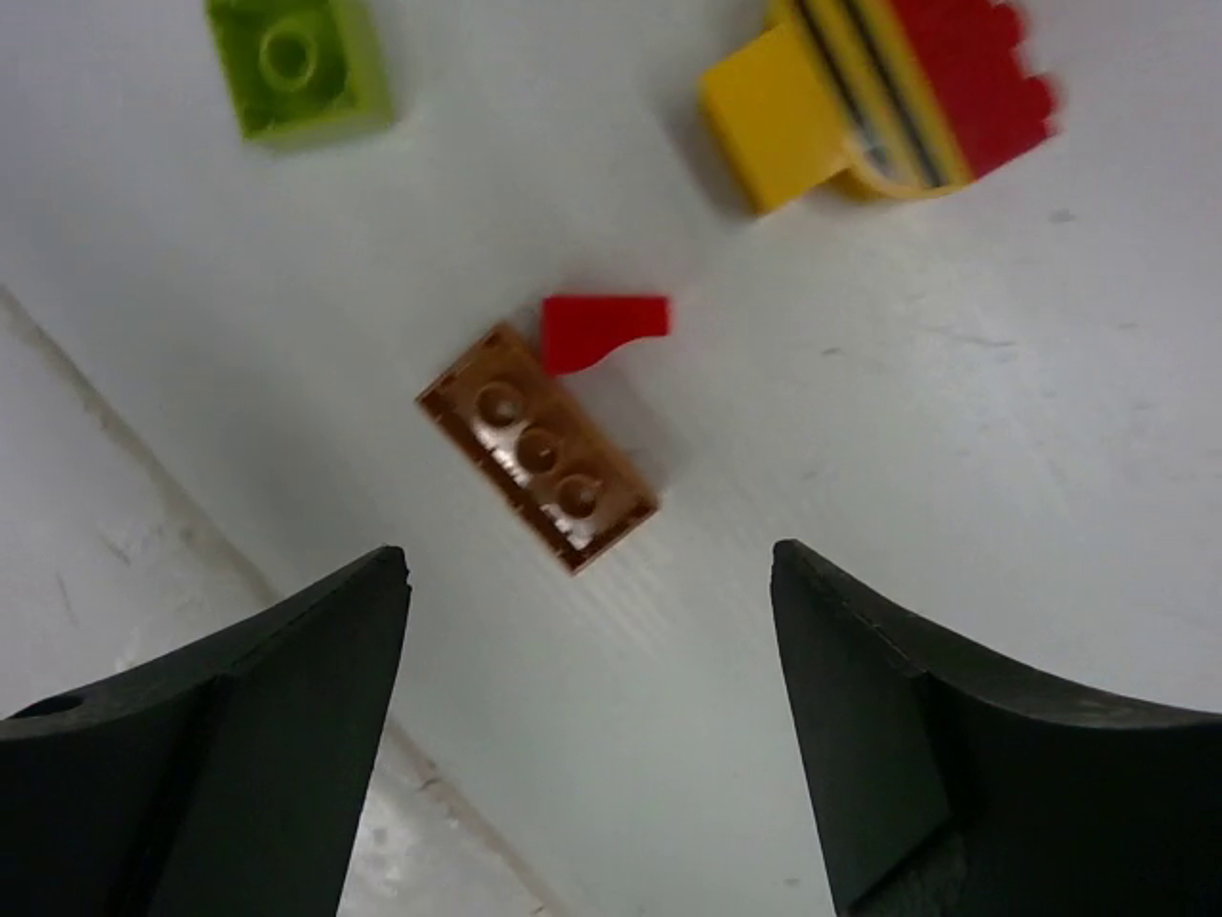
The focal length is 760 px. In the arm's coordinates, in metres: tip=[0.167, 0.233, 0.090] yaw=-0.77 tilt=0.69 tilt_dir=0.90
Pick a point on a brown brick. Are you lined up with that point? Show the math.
Brown brick: at (539, 449)
Where the gripper would land if lowered straight down: (613, 497)
Error right in the picture ~ -0.020 m
Error up in the picture ~ 0.012 m
Picture right, in the arm's axes = (cos(yaw), sin(yaw)) = (cos(-0.77), sin(-0.77)) = (0.718, -0.696)
Picture up, in the arm's axes = (-sin(yaw), cos(yaw)) = (0.696, 0.718)
Move = error right * picture right + error up * picture up = -0.020 * (0.718, -0.696) + 0.012 * (0.696, 0.718) = (-0.006, 0.023) m
Target = tip + move = (0.167, 0.233) + (-0.006, 0.023) = (0.161, 0.256) m
Distance to move = sqrt((-0.006)**2 + 0.023**2) = 0.024 m
Lined up (within 0.02 m)? 0.024 >= 0.02, so no
